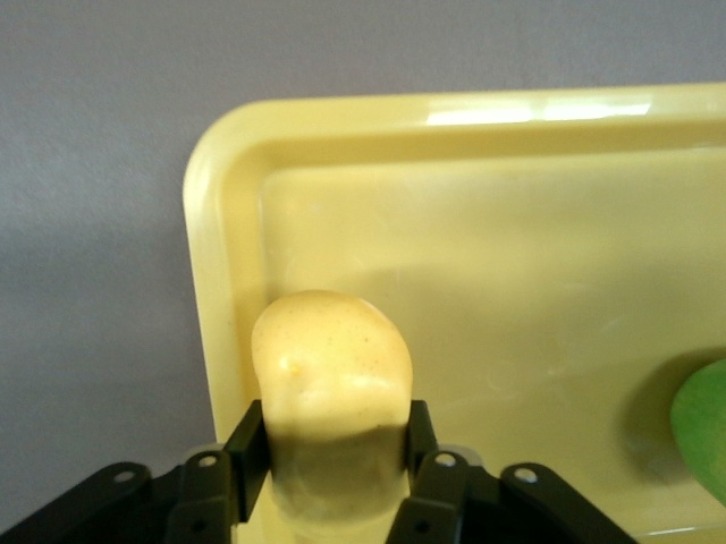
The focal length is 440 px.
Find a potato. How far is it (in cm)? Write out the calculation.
Location: (330, 385)
Edge pixels: (320, 290), (358, 519)
Apparent size = sqrt((358 - 320)^2 + (519 - 290)^2) = 232 px
Actual size: about 7.7 cm
Distance = focal length * actual size / apparent size = 440 * 7.7 / 232 = 14.6 cm
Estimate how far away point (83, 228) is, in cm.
19.6
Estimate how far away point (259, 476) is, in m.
0.14
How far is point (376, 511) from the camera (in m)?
0.15
